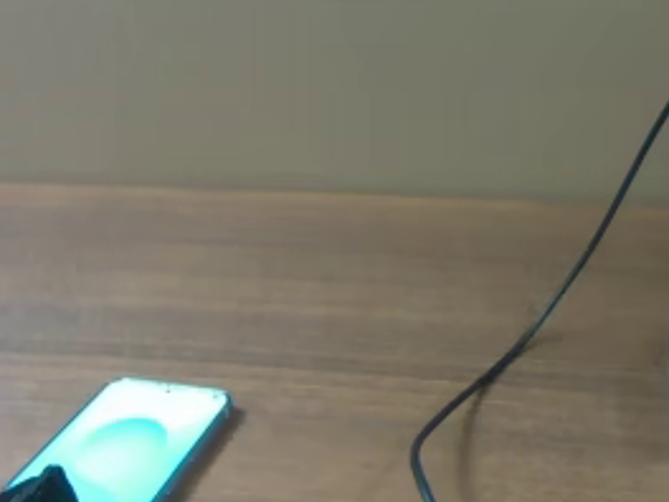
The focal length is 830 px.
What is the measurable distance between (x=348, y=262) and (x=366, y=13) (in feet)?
0.605

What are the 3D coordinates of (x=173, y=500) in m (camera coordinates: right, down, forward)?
(-0.067, 0.107, 0.374)

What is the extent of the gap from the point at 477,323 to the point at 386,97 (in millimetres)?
219

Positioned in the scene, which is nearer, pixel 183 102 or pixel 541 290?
pixel 541 290

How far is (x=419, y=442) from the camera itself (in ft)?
1.267

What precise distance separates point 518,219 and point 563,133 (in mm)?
76

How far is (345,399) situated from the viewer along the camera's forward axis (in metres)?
0.425

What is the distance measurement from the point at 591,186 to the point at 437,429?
0.968 ft

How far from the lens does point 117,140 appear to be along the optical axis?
0.694 m

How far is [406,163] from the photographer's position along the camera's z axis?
642 millimetres

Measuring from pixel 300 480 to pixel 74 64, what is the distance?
16.79 inches

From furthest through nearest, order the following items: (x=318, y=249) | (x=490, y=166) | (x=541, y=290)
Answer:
(x=490, y=166), (x=318, y=249), (x=541, y=290)

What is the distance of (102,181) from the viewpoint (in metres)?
0.715

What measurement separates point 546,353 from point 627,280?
0.322 ft

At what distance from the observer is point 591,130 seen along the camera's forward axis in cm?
59.3

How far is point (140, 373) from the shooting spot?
46.2 centimetres

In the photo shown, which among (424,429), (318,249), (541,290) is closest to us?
(424,429)

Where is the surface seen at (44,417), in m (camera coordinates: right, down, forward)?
(-0.139, 0.081, 0.436)

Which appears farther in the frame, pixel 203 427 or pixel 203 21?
pixel 203 21

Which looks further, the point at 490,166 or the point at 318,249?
the point at 490,166

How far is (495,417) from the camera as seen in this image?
0.400 metres

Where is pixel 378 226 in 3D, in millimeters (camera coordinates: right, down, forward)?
(35, -18, 602)

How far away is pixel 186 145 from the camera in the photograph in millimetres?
682
